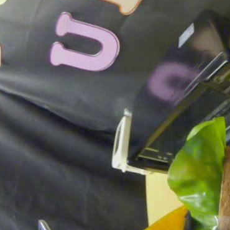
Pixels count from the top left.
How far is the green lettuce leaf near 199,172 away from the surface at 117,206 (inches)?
Best guess: 41.1 inches.
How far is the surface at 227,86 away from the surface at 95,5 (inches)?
Best guess: 24.1 inches.
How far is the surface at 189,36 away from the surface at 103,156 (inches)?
Best guess: 35.7 inches.
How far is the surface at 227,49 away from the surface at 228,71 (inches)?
Best guess: 1.4 inches.
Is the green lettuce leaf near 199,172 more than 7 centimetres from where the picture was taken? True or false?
True.
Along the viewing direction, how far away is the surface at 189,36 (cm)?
36.2 centimetres.
